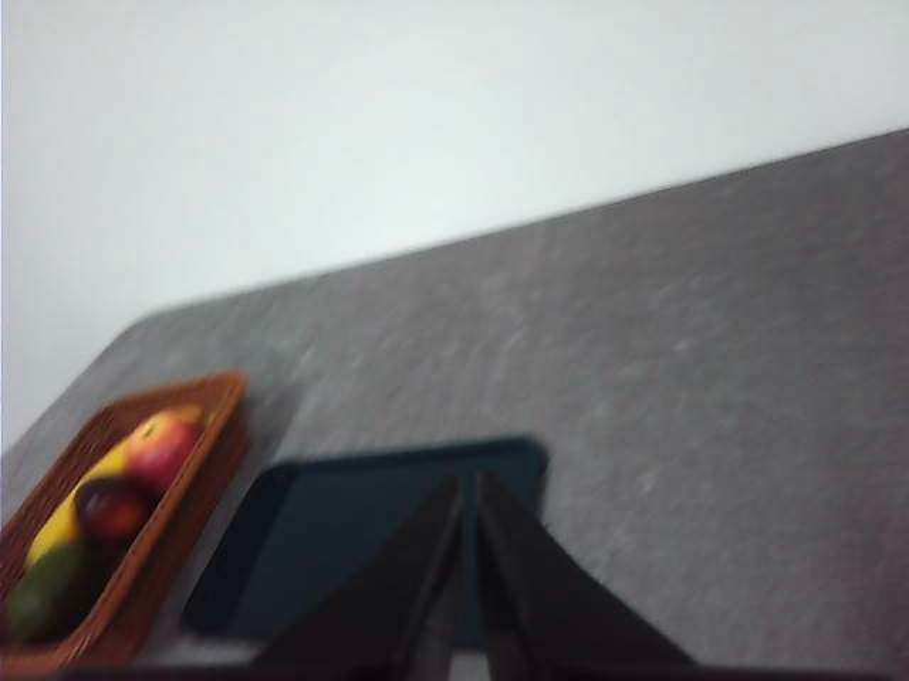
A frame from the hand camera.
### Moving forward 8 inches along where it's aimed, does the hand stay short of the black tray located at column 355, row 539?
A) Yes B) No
A)

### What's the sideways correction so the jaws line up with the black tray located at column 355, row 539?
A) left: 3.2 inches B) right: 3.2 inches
A)

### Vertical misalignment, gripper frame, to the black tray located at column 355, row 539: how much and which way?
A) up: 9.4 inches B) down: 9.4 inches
B)

